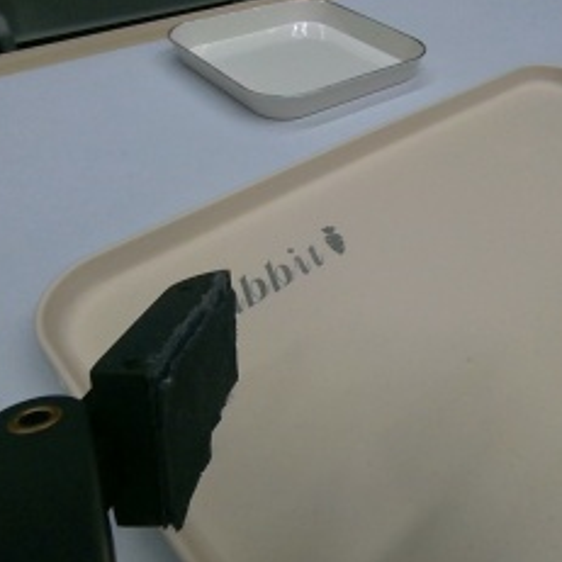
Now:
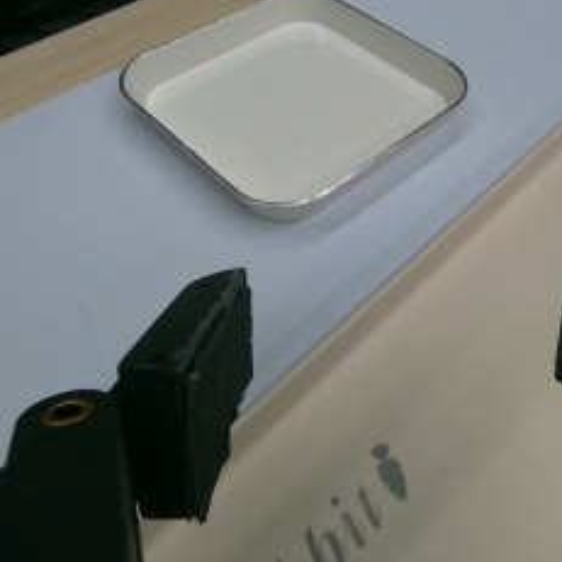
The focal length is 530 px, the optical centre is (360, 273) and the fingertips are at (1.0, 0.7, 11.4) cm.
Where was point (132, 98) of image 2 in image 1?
[179, 43]
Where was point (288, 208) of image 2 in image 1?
[281, 104]
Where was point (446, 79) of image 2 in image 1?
[410, 49]
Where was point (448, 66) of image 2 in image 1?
[413, 41]
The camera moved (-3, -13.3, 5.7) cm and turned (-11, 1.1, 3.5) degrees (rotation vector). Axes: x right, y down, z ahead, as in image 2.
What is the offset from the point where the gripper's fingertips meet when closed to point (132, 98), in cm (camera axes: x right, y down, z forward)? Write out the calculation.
In image 1: (179, 43)
Lens distortion: small
With the camera's turn undone = (179, 43) rotated by (11, -1.1, -3.5) degrees = (128, -79)
Parallax in y = -79 - 98 = -177 px
Pixels from centre = -79 - 273 = -352 px
Depth = (focal length · move down - pixels from centre · move ahead) / parallax = (530 · (-13.3) - (-352) · 5.7) / (-177) = (-7049 - (-2006.4)) / (-177) = -5042.6 / (-177) = 28.5 cm
Right of the camera = (x - centre x) · depth / focal length = (132 - 360) · 28.5 / 530 = -12.3 cm
Down from the camera = (y - centre y) · depth / focal length = (98 - 273) · 28.5 / 530 = -9.4 cm
Offset = (right, down, depth) - fingertips = (-12.3, -9.4, 28.5) - (1.0, 0.7, 11.4) = (-13.3, -10.1, 17.1) cm
Between the fingers? no
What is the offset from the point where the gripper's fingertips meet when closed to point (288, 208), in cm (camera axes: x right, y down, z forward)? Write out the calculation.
In image 1: (281, 104)
Lens distortion: small
With the camera's turn undone = (281, 104) rotated by (11, -1.1, -3.5) degrees = (249, -12)
Parallax in y = -12 - 208 = -220 px
Pixels from centre = -12 - 273 = -285 px
Depth = (focal length · move down - pixels from centre · move ahead) / parallax = (530 · (-13.3) - (-285) · 5.7) / (-220) = (-7049 - (-1624.5)) / (-220) = -5424.5 / (-220) = 24.7 cm
Right of the camera = (x - centre x) · depth / focal length = (288 - 360) · 24.7 / 530 = -3.4 cm
Down from the camera = (y - centre y) · depth / focal length = (208 - 273) · 24.7 / 530 = -3.0 cm
Offset = (right, down, depth) - fingertips = (-3.4, -3.0, 24.7) - (1.0, 0.7, 11.4) = (-4.4, -3.7, 13.3) cm
Between the fingers? no
